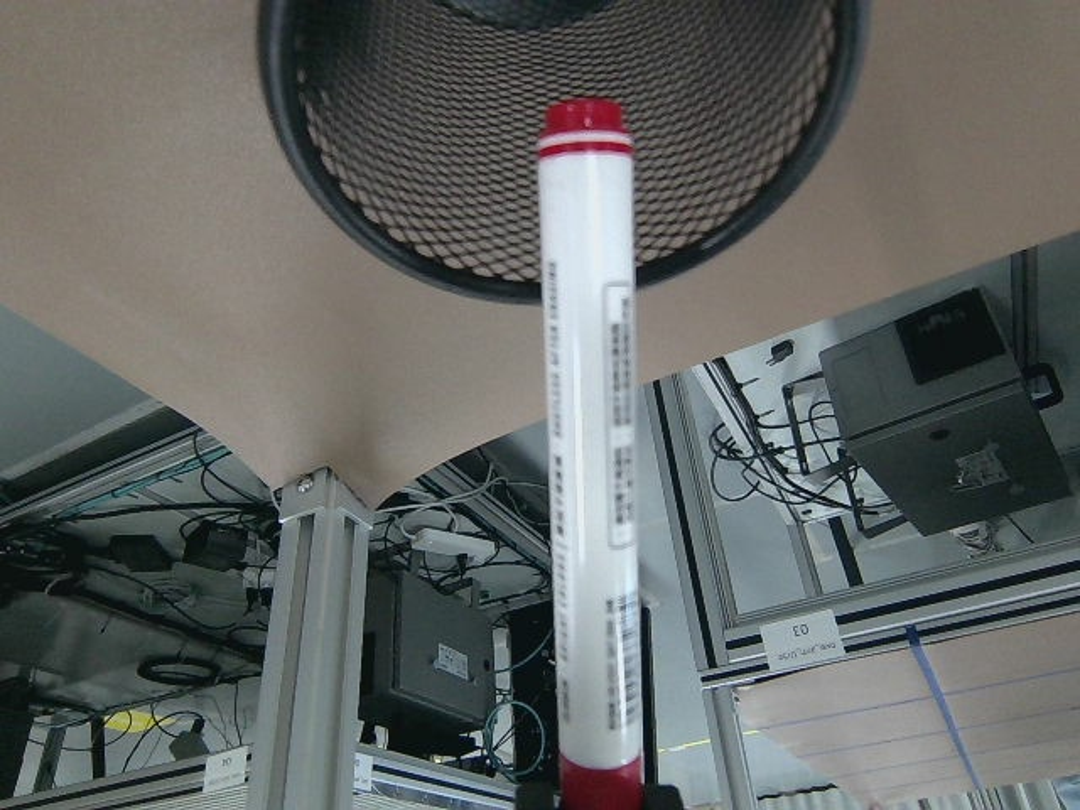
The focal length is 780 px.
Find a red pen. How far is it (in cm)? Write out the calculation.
Position in the image: (586, 454)
Opposite edges: (549, 455), (635, 454)
Apparent span = sqrt((635 - 549)^2 + (455 - 454)^2) = 86 px
Physical span: about 1.4 cm
Depth = focal length * physical span / apparent span = 780 * 1.4 / 86 = 12.7 cm
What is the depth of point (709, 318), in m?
0.324
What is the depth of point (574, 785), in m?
0.138
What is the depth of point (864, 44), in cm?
12.1
